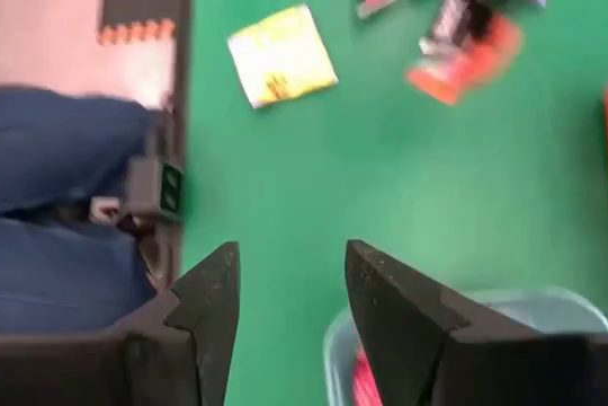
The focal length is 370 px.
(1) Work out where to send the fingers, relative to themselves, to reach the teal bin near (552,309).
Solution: Right 166 mm; down 81 mm; forward 85 mm
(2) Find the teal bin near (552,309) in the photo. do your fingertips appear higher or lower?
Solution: Higher
